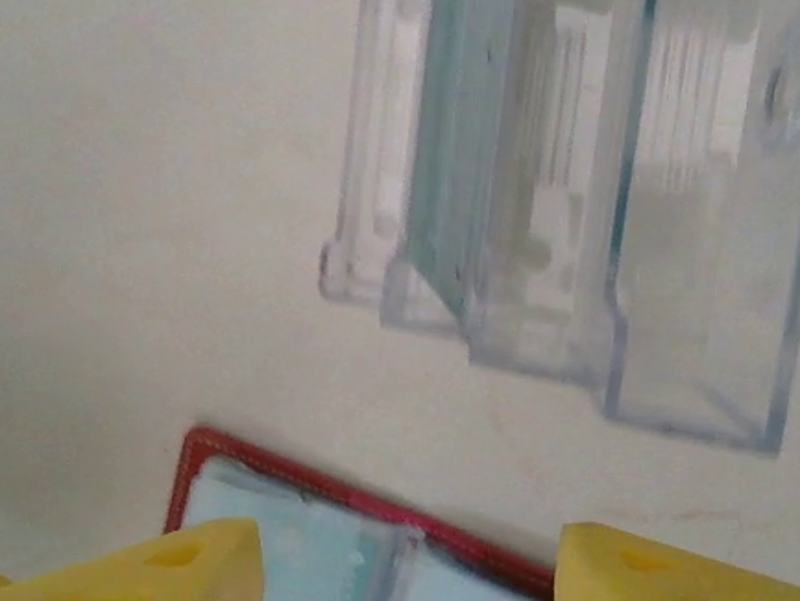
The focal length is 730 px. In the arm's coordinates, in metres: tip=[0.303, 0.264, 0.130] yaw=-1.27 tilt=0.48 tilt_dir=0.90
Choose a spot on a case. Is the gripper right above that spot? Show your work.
Case: at (606, 36)
Spot straight below the gripper: (525, 385)
Offset right in the image ≈ 0.020 m
Offset up in the image ≈ 0.094 m
Image right, in the arm's axes = (cos(yaw), sin(yaw)) = (cos(-1.27), sin(-1.27)) = (0.296, -0.955)
Image up, in the arm's axes = (-sin(yaw), cos(yaw)) = (0.955, 0.296)
Move = offset right * image right + offset up * image up = 0.020 * (0.296, -0.955) + 0.094 * (0.955, 0.296) = (0.096, 0.009) m
New position = tip + move = (0.303, 0.264) + (0.096, 0.009) = (0.399, 0.273) m
Length of the move = sqrt(0.096^2 + 0.009^2) = 0.096 m
Lined up (within 0.02 m)? 0.096 >= 0.02, so no
